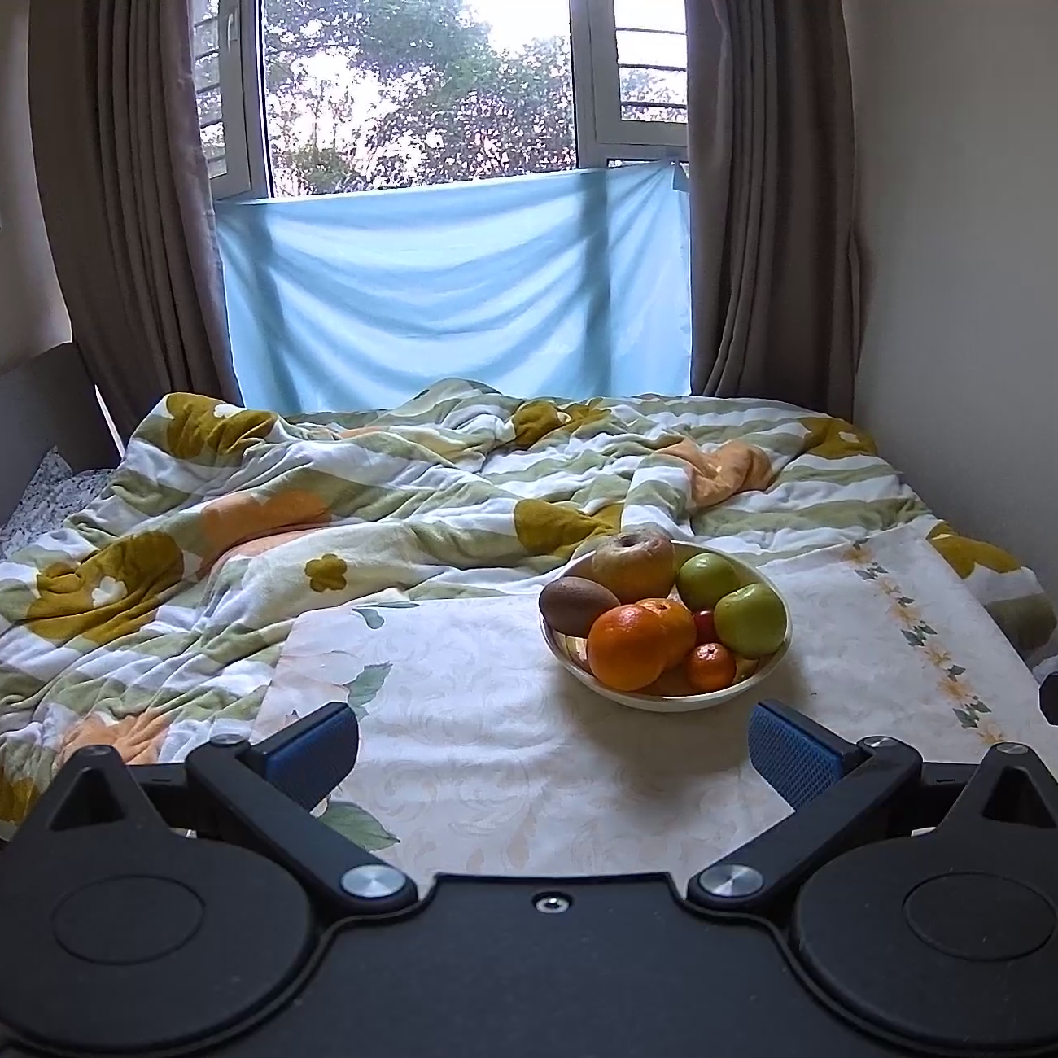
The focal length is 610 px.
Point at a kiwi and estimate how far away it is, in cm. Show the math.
Location: (577, 604)
Opposite edges: (550, 627), (595, 583)
Apparent span = √((595 - 550)² + (627 - 583)²) = 63 px
Real span ≈ 4.5 cm
Depth = focal length × real span / apparent span = 610 × 4.5 / 63 = 43.6 cm
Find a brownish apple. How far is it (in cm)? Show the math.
Location: (634, 563)
Opposite edges: (592, 572), (674, 559)
Apparent span = √((674 - 592)² + (572 - 559)²) = 83 px
Real span ≈ 6.6 cm
Depth = focal length × real span / apparent span = 610 × 6.6 / 83 = 48.5 cm
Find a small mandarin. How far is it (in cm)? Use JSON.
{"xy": [711, 663], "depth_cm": 41.2}
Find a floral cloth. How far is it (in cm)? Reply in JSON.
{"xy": [471, 732], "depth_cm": 41.0}
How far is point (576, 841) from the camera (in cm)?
33.7
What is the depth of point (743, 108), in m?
1.078
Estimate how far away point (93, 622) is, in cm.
76.7
